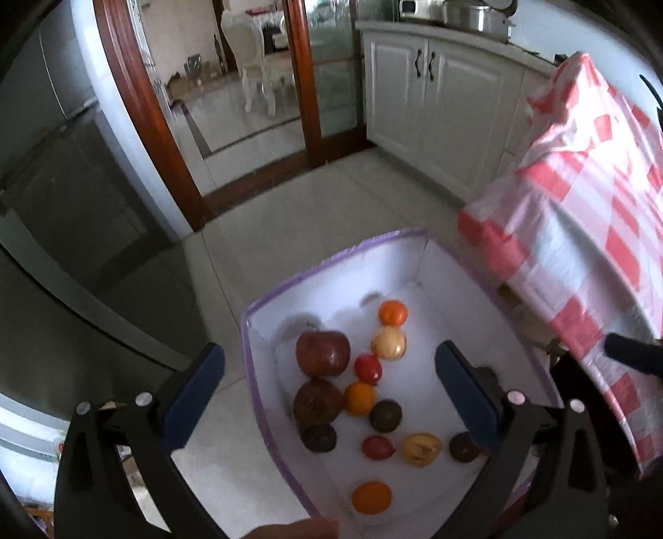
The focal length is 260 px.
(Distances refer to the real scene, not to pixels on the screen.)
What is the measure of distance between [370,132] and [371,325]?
1.248m

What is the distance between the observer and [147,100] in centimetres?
62.5

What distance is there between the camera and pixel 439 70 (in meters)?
0.644

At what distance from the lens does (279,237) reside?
1.058m

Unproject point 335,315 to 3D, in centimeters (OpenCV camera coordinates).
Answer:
(0.5, 5.7, 34.3)

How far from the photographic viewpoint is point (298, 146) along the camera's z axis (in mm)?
1469

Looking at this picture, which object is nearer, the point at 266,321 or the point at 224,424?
the point at 266,321

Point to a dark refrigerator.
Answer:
(62, 207)

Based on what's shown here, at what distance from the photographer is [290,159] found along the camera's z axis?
4.587 feet

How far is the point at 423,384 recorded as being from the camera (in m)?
0.284

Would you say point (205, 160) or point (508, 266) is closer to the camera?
point (508, 266)

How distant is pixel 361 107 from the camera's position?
1.275m

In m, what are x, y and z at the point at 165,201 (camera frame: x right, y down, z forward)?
(-0.738, -0.322, 0.934)

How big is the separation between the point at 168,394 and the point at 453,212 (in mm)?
1207

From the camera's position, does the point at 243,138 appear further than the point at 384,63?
Yes

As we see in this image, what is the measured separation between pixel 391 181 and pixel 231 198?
83.3 centimetres

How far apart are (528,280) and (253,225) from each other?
43.44 inches

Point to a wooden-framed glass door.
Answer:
[249, 104]

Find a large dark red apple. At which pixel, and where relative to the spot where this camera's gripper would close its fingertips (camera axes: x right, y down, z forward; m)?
(322, 353), offset (-0.009, 0.052, 0.135)

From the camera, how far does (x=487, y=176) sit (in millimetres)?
772
